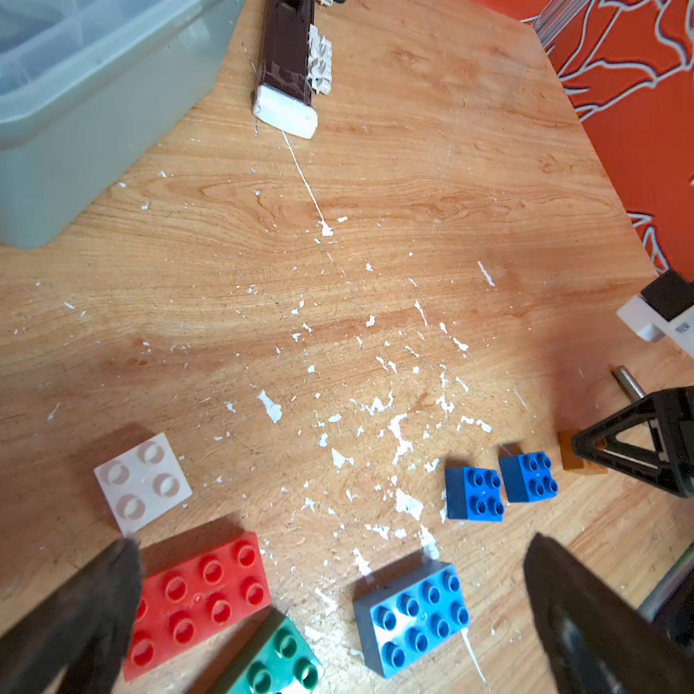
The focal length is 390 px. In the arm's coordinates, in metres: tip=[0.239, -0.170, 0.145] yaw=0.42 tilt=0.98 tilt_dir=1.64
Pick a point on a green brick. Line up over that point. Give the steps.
Green brick: at (277, 663)
Spot straight below the gripper: (214, 538)
Gap right in the picture ≈ 0.031 m
Gap up in the picture ≈ -0.049 m
Picture right, in the arm's axes = (cos(yaw), sin(yaw)) = (cos(0.42), sin(0.42)) = (0.913, 0.408)
Picture up, in the arm's axes = (-sin(yaw), cos(yaw)) = (-0.408, 0.913)
Move = gap right * picture right + gap up * picture up = 0.031 * (0.913, 0.408) + (-0.049) * (-0.408, 0.913) = (0.048, -0.032) m
New position = tip + move = (0.239, -0.170) + (0.048, -0.032) = (0.287, -0.202) m
Distance to move = sqrt(0.048^2 + (-0.032)^2) = 0.058 m
Lined up already (within 0.02 m)? 0.058 >= 0.02, so no
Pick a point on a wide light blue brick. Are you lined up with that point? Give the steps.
Wide light blue brick: at (412, 613)
Spot straight below the gripper: (214, 538)
Gap right in the picture ≈ 0.108 m
Gap up in the picture ≈ -0.036 m
Picture right, in the arm's axes = (cos(yaw), sin(yaw)) = (cos(0.42), sin(0.42)) = (0.913, 0.408)
Picture up, in the arm's axes = (-sin(yaw), cos(yaw)) = (-0.408, 0.913)
Move = gap right * picture right + gap up * picture up = 0.108 * (0.913, 0.408) + (-0.036) * (-0.408, 0.913) = (0.113, 0.011) m
New position = tip + move = (0.239, -0.170) + (0.113, 0.011) = (0.352, -0.159) m
Distance to move = sqrt(0.113^2 + 0.011^2) = 0.114 m
Lined up (within 0.02 m)? 0.114 >= 0.02, so no
